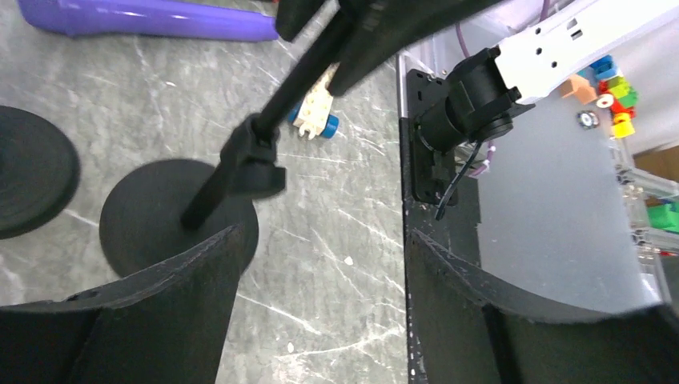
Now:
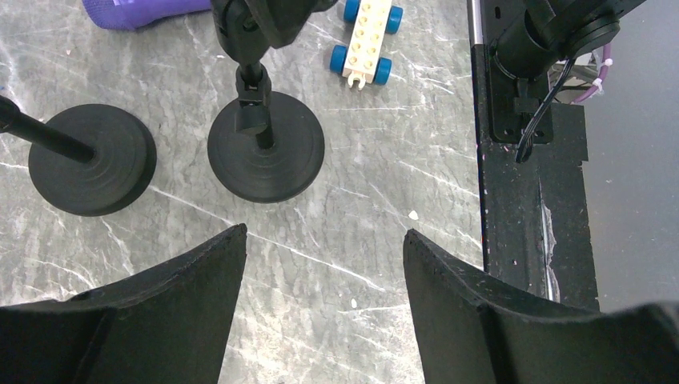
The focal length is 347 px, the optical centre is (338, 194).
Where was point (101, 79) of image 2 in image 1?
[16, 80]
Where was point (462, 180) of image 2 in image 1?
[390, 231]
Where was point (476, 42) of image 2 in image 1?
[403, 115]
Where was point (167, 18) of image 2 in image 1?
[114, 33]
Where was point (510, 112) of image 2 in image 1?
[428, 177]
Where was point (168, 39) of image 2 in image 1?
[111, 54]
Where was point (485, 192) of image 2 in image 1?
[408, 243]
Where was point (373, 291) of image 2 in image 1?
[309, 334]
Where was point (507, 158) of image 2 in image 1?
[424, 215]
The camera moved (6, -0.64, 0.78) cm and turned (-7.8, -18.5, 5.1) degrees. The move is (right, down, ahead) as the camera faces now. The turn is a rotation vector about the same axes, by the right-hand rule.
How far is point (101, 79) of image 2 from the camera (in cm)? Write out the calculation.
In image 1: (16, 80)
Lens distortion: small
Corrected for the turn = (16, 80) rotated by (7.8, 18.5, -5.1) degrees = (164, 75)
Disparity in x = 164 - 101 = 63 px
Pixels from centre = 164 - 338 = -174 px
Depth = (focal length * move right - pixels from centre * move ahead) / disparity = (347 * 6 - (-174) * 0.78) / 63 = (2082 - (-135.72)) / 63 = 2217.72 / 63 = 35.2 cm
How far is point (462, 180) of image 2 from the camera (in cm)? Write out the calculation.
In image 1: (390, 231)
Lens distortion: small
Corrected for the turn = (390, 231) rotated by (7.8, 18.5, -5.1) degrees = (516, 174)
Disparity in x = 516 - 462 = 54 px
Pixels from centre = 516 - 338 = 178 px
Depth = (focal length * move right - pixels from centre * move ahead) / disparity = (347 * 6 - 178 * 0.78) / 54 = (2082 - 138.84) / 54 = 1943.16 / 54 = 36.0 cm
